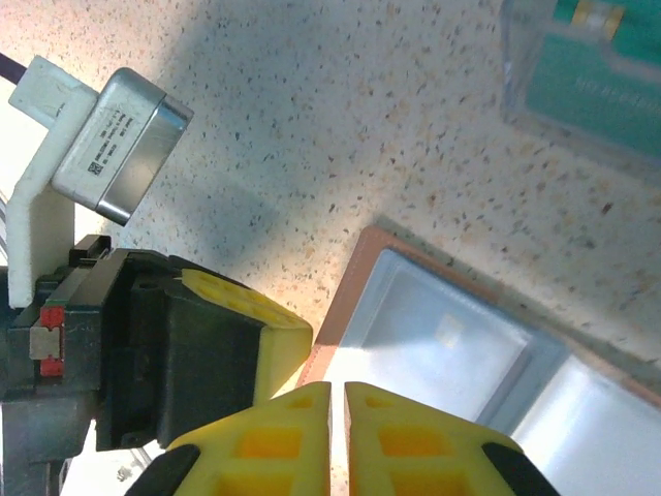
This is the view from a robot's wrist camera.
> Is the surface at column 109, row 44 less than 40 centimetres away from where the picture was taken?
Yes
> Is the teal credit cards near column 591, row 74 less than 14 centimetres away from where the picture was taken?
Yes
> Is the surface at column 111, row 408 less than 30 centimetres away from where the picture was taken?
Yes
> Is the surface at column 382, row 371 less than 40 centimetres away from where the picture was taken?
Yes
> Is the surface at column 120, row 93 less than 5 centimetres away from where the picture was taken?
No
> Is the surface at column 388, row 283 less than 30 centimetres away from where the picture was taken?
Yes
